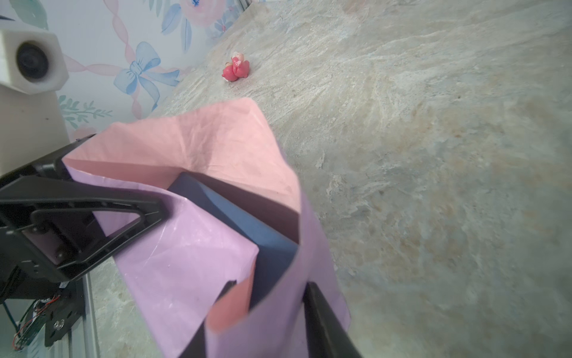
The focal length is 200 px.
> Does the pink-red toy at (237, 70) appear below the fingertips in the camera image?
no
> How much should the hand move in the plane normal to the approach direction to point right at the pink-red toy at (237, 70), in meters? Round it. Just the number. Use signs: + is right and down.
-0.07, -0.09
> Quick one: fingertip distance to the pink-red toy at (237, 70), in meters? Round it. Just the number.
0.42
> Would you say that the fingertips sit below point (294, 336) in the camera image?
no
